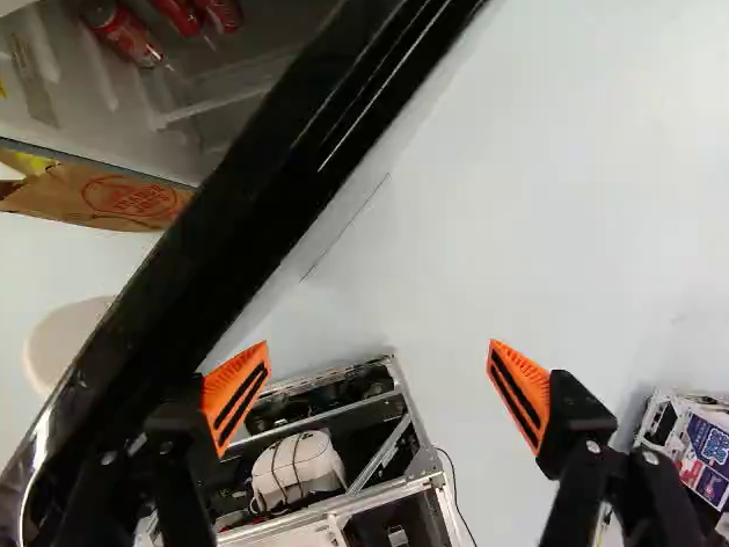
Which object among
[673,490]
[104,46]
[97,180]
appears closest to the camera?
[673,490]

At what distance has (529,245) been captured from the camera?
944 mm

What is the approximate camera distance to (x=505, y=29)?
845 mm

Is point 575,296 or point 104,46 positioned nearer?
point 104,46

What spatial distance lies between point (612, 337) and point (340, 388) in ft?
3.48

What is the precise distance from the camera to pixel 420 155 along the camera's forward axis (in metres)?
0.89

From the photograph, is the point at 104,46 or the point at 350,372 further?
the point at 350,372

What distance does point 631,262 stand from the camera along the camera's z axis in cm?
97.6

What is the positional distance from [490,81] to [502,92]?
4.8 centimetres

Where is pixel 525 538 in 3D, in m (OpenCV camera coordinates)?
(0.721, 1.186, 1.133)

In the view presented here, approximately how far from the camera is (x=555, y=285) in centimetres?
97.1

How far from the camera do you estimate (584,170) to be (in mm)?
918

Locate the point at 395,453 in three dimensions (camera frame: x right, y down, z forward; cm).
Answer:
(6.0, 34.1, 50.5)

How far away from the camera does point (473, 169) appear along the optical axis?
35.41 inches

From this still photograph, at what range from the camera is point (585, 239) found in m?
0.95

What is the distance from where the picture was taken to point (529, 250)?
0.95 meters

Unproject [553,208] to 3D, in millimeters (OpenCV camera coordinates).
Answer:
(646, -223, 930)

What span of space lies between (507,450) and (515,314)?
0.57 meters

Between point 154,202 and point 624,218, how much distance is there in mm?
1473

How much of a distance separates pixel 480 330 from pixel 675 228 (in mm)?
826

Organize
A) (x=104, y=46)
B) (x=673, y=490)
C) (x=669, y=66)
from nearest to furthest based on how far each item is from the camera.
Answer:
(x=673, y=490)
(x=104, y=46)
(x=669, y=66)

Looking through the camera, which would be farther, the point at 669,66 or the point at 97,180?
the point at 669,66

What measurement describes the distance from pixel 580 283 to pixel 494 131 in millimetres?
620
